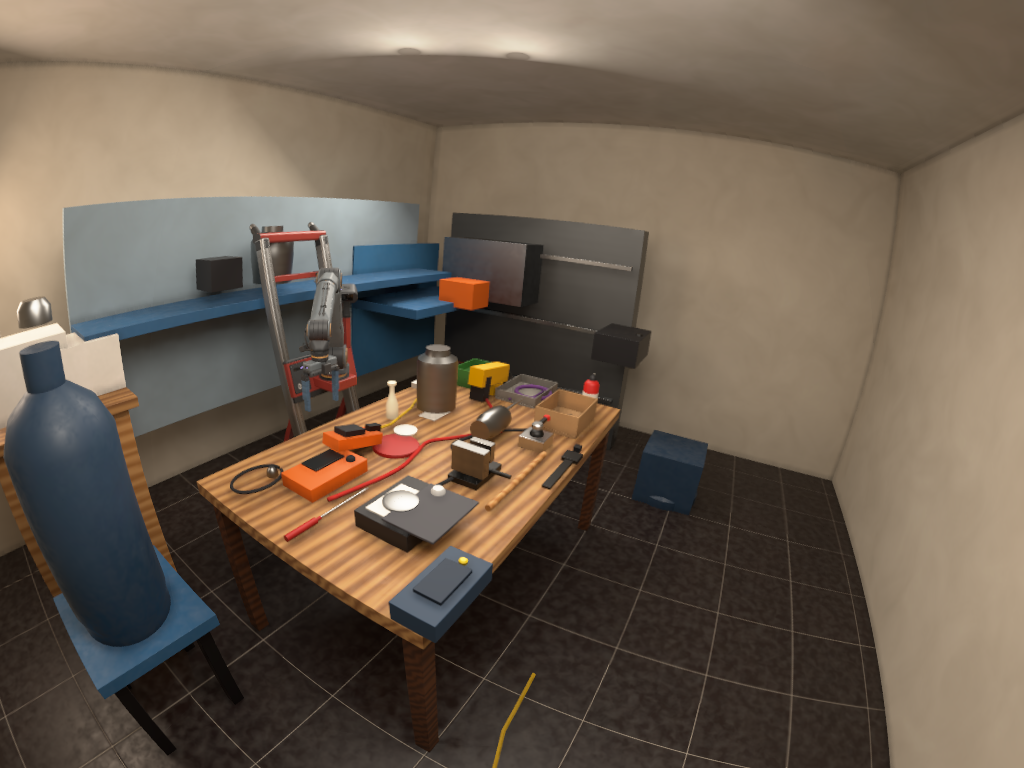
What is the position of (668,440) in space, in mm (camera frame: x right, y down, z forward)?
(1056, 381, 2976)

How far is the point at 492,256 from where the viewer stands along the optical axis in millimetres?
3254

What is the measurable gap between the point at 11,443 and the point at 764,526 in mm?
3587

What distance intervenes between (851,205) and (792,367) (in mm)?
1391

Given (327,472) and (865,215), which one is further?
(865,215)

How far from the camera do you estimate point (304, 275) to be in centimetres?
216.7

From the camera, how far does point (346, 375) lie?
2164 millimetres

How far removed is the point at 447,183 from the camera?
4.19m

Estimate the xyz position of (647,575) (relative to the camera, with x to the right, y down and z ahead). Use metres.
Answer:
(0.710, 1.004, 2.206)

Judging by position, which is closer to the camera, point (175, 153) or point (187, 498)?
point (175, 153)

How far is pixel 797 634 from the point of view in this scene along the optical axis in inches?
68.38

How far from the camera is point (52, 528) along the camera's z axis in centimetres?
68.4

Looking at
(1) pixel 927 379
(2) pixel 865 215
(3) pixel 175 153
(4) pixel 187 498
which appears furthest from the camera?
(2) pixel 865 215

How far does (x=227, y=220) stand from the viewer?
2.01 metres

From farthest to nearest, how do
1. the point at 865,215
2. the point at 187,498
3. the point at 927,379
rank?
the point at 865,215, the point at 187,498, the point at 927,379

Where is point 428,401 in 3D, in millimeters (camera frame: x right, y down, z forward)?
(-381, 80, 2083)

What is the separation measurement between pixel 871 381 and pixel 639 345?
196.6 centimetres

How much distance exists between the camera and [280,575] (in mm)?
1917

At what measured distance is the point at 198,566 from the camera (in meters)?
1.83

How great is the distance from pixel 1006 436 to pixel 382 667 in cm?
263.5

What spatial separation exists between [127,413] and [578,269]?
9.644ft

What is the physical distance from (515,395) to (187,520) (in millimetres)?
2033
